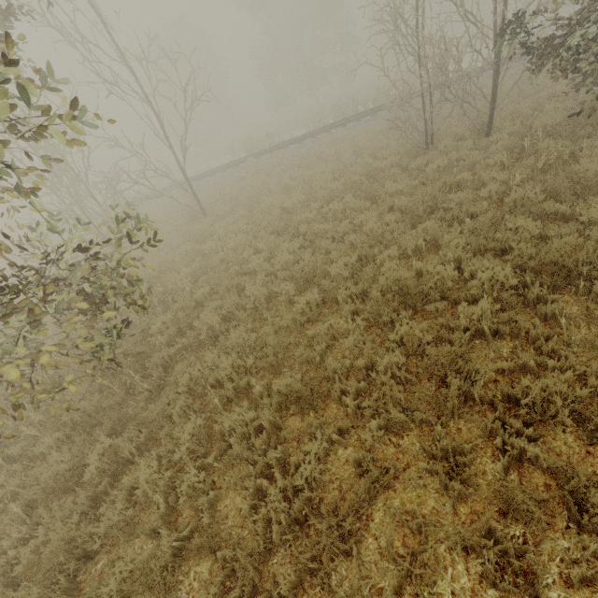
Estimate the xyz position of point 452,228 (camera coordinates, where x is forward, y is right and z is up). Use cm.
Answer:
(680, 350, 161)

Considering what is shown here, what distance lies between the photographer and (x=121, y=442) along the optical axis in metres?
4.82

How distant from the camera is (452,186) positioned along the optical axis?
8203 mm

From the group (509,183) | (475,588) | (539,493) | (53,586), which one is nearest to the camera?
(475,588)

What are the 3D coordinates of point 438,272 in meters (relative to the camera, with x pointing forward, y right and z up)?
(5.59, 2.61, 0.50)

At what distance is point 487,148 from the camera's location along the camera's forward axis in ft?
31.8

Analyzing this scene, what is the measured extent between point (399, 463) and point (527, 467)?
4.20ft

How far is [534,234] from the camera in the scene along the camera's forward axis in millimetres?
5398

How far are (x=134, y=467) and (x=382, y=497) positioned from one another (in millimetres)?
3590

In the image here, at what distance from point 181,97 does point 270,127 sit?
516 inches

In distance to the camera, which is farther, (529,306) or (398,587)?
(529,306)

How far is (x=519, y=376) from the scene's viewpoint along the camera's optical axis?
3623mm

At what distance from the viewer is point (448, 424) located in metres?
3.71

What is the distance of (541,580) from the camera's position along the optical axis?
7.35 feet

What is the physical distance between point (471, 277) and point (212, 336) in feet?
17.4

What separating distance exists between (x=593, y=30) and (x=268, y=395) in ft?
33.1

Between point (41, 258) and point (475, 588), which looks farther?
point (41, 258)

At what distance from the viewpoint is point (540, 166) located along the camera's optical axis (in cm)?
705

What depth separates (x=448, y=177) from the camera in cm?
846

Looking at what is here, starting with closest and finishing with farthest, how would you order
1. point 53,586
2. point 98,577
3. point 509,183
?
point 53,586 < point 98,577 < point 509,183

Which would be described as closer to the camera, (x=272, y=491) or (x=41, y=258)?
(x=272, y=491)
